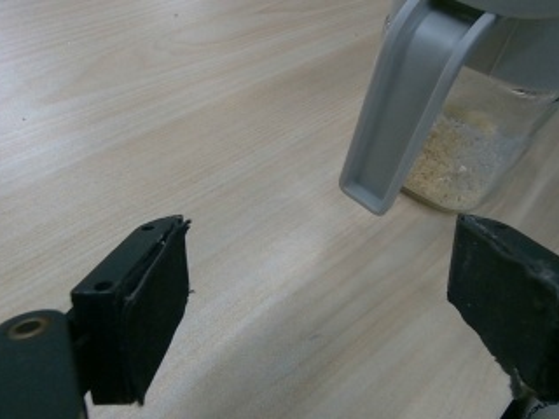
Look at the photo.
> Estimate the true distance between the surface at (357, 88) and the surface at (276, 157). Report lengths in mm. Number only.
79
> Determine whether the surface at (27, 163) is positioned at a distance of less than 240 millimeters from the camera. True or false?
true
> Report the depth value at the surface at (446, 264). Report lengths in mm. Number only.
156
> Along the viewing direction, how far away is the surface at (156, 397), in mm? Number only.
120
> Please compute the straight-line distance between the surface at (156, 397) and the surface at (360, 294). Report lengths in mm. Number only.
79
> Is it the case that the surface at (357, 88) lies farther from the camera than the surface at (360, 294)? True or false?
true
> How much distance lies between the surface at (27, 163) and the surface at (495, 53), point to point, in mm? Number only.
192
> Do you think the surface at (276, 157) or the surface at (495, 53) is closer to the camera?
surface at (495, 53)
